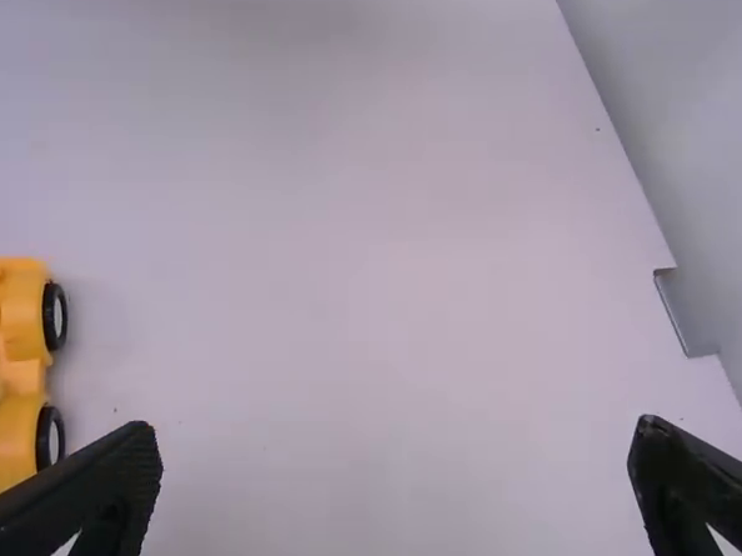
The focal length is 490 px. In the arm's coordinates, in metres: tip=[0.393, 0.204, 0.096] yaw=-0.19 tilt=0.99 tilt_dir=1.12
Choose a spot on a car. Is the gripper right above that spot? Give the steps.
Car: pixel (29, 311)
Spot straight below the gripper: (278, 487)
Gap right in the picture ≈ -0.100 m
Gap up in the picture ≈ 0.054 m
Picture right, in the arm's axes = (cos(yaw), sin(yaw)) = (cos(-0.19), sin(-0.19)) = (0.982, -0.189)
Picture up, in the arm's axes = (-sin(yaw), cos(yaw)) = (0.189, 0.982)
Move = gap right × picture right + gap up × picture up = -0.100 × (0.982, -0.189) + 0.054 × (0.189, 0.982) = (-0.088, 0.072) m
Target = tip + move = (0.393, 0.204) + (-0.088, 0.072) = (0.305, 0.276) m
Length of the move = √((-0.088)² + 0.072²) = 0.114 m
Lined up (within 0.02 m)? 0.114 ≥ 0.02, so no
